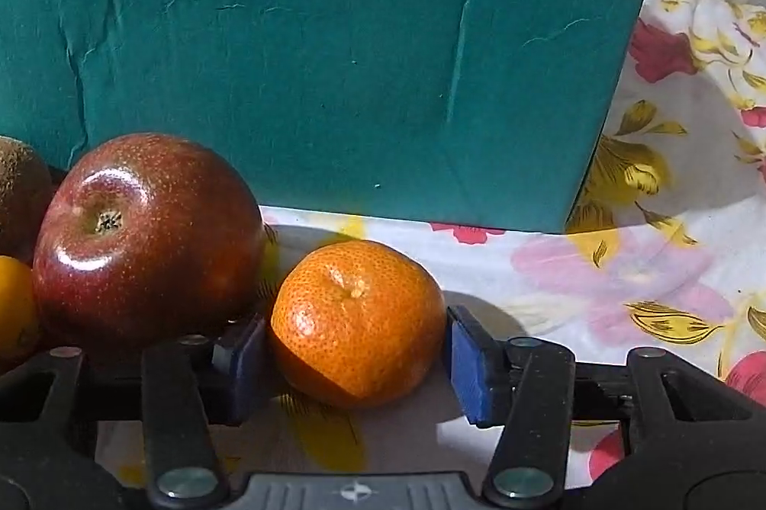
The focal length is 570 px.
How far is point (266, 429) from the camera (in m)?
0.14
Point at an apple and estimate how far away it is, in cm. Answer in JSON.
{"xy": [150, 235], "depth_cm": 12.7}
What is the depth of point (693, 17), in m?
0.39
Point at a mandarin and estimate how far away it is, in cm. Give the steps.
Pixel: (358, 314)
Endpoints: (277, 295), (438, 355)
Apparent size = √((438 − 277)² + (355 − 295)²) = 172 px
Physical size ≈ 3.9 cm
Depth = focal length × physical size / apparent size = 570 × 3.9 / 172 = 12.9 cm
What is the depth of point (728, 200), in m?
0.22
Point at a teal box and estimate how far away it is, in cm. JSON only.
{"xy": [387, 25], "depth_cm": 15.5}
